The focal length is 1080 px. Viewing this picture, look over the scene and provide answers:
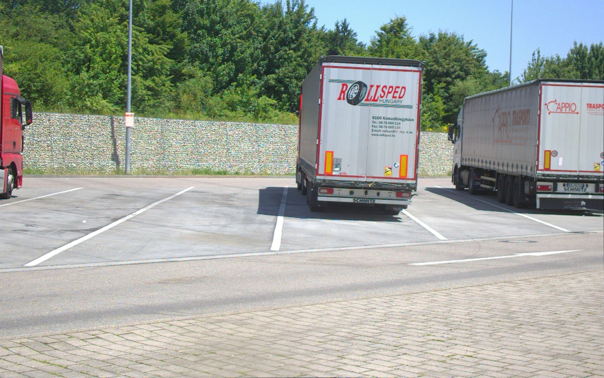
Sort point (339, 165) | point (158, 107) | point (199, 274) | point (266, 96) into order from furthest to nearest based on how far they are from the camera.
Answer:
point (266, 96), point (158, 107), point (339, 165), point (199, 274)

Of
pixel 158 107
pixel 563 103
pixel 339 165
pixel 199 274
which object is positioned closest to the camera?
pixel 199 274

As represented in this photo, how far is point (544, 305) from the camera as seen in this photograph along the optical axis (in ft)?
35.7

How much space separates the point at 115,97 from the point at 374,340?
44381 mm

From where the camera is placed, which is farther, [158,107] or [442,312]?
[158,107]

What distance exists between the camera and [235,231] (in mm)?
22450

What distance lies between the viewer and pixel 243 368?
24.0 ft

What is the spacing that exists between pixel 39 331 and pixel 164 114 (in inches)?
1682

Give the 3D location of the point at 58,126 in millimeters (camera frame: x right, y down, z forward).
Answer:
(-10357, -2482, 46157)

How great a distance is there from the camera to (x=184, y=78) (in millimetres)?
55812

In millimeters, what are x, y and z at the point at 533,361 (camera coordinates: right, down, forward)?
(1718, 1289, 7943)

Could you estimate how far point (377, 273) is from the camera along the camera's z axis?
1508 centimetres

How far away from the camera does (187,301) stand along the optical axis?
37.9ft

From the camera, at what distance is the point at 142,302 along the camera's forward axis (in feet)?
37.5

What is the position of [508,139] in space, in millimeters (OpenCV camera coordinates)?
(7291, -1574, 37671)

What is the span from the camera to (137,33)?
173 ft

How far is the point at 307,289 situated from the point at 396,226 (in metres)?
12.9

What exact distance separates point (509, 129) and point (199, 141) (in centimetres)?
1837

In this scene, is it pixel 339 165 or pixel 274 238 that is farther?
pixel 339 165

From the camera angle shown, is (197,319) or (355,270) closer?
(197,319)

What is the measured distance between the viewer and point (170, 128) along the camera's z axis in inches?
1985

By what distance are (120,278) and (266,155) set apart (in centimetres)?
4060

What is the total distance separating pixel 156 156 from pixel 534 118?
838 inches
